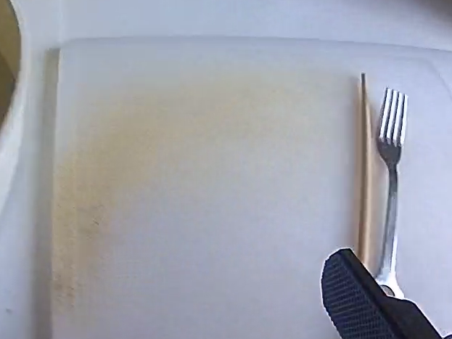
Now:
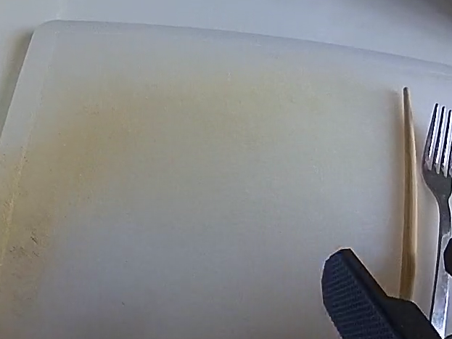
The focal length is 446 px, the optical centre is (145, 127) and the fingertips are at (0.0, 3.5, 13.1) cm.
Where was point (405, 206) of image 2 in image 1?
[361, 174]
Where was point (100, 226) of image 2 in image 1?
[141, 207]
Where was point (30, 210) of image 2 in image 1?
[88, 201]
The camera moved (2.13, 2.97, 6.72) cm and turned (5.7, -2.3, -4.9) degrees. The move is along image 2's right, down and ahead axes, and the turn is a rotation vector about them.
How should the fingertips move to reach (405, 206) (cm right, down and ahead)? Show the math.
Same point in image 1: (361, 174)
Lens distortion: too large to triangulate
Estimated depth ~ 19.4 cm
Right of the camera ~ 13.0 cm
Down from the camera ~ 4.0 cm
Offset = (right, down, depth) - fingertips = (13.0, 4.0, 19.4) - (0.0, 3.5, 13.1) = (13.0, 0.5, 6.3) cm
Would closing now pinch that exact spot? no
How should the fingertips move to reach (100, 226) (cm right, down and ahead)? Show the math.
Same point in image 1: (141, 207)
Lens distortion: small
With the camera's turn undone = (141, 207) rotated by (-5.7, 2.3, 4.9) degrees = (150, 254)
Shift in x = 150 - 100 = 50 px
Pixels from centre = 150 - 145 = 5 px
Depth = (focal length * move right - pixels from centre * move ahead) / shift = (446 * 2.13 - 5 * 6.72) / 50 = (949.98 - 33.6) / 50 = 916.38 / 50 = 18.3 cm
Right of the camera = (x - centre x) * depth / focal length = (100 - 145) * 18.3 / 446 = -1.8 cm
Down from the camera = (y - centre y) * depth / focal length = (226 - 127) * 18.3 / 446 = 4.1 cm
Offset = (right, down, depth) - fingertips = (-1.8, 4.1, 18.3) - (0.0, 3.5, 13.1) = (-1.8, 0.6, 5.2) cm
Would closing now pinch that exact spot? no
